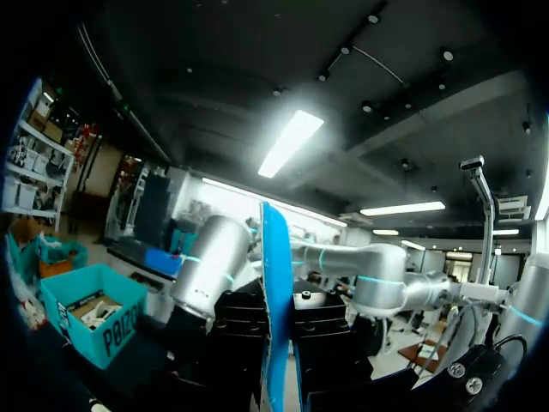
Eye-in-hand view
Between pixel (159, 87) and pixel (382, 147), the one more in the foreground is pixel (159, 87).
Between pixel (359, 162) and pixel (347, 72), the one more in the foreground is pixel (347, 72).
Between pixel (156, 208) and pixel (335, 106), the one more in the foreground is pixel (156, 208).
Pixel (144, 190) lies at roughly 1.47m from the camera.
